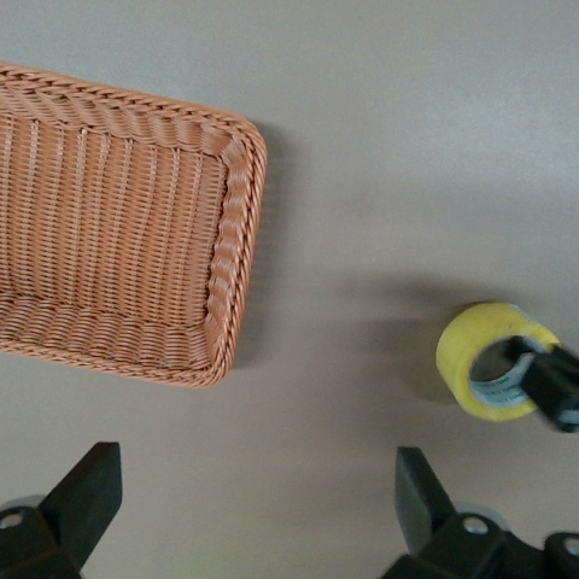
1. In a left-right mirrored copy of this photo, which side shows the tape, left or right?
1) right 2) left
2
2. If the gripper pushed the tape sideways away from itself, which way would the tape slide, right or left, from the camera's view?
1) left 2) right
2
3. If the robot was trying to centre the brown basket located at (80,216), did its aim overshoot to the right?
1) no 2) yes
2
